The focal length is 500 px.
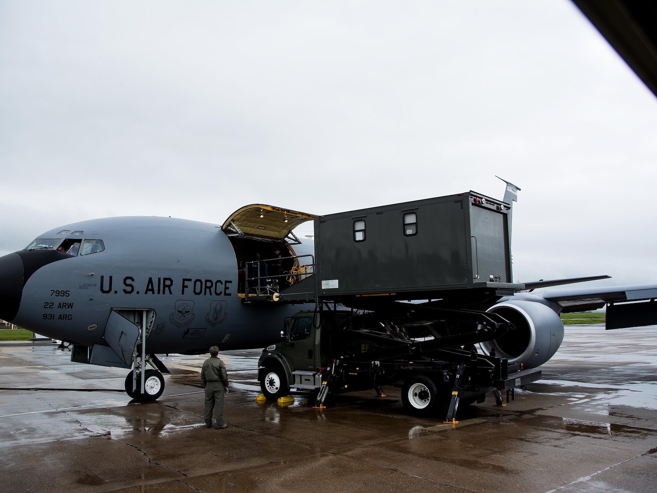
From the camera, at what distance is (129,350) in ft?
41.7

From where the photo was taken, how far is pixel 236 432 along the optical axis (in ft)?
31.0

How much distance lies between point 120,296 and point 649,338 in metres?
47.5

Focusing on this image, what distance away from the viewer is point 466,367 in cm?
1090

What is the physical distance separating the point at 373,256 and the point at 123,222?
699cm

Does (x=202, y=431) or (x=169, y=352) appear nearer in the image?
(x=202, y=431)

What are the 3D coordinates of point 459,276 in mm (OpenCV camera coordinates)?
(2827, 639, 10778)

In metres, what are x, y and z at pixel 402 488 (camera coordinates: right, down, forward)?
(0.92, 3.01, 6.20)

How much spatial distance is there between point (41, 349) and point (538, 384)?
35021mm

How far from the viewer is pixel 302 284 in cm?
1392

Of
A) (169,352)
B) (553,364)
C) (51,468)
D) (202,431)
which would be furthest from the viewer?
(553,364)

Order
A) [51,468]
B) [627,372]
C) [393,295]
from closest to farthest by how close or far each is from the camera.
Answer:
[51,468] → [393,295] → [627,372]

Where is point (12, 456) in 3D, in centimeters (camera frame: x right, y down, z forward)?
(-495, 330, 771)

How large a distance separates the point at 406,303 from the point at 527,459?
6.65 meters

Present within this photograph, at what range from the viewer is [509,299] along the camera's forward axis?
15271mm

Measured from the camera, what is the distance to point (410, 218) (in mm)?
11621

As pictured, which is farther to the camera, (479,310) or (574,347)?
(574,347)

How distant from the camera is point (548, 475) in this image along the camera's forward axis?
6.71 m

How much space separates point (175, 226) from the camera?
14.4 metres

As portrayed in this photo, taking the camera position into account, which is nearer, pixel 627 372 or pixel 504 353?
pixel 504 353

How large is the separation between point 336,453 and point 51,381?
14.6 meters

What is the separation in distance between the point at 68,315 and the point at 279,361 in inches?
211

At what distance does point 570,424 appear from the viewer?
394 inches
